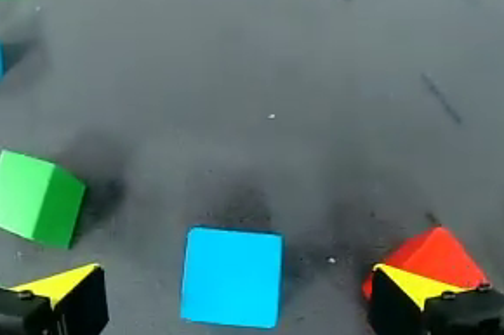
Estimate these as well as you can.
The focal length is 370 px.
<question>Is the breadth of the blue cube smaller than 48 mm?</question>
<answer>yep</answer>
<question>Need depth of the blue cube from the camera.</question>
<answer>105 mm</answer>
